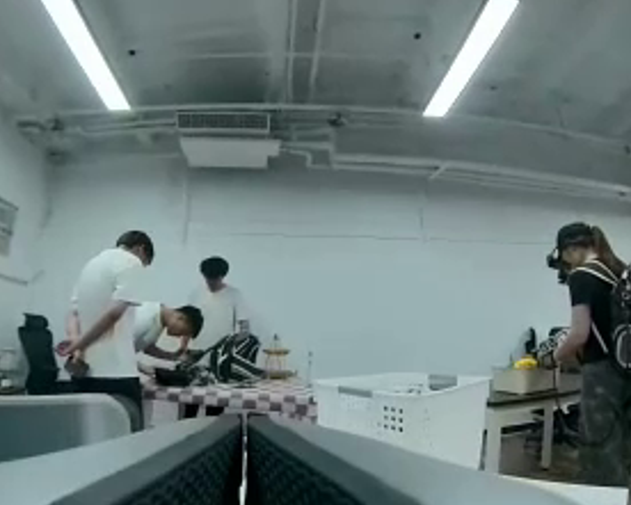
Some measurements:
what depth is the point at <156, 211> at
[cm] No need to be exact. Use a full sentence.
The distance from the camera to the point at <156, 211> is 345 cm.
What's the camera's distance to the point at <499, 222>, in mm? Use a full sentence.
The camera is separated from the point at <499, 222> by 4004 mm.
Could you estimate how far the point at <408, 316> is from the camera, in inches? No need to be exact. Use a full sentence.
From the lens, the point at <408, 316> is about 142 in away.
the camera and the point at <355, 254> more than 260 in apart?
No.
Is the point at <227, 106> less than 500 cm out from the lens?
Yes.
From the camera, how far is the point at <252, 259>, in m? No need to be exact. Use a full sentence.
The camera sees the point at <252, 259> at a depth of 3.49 m.
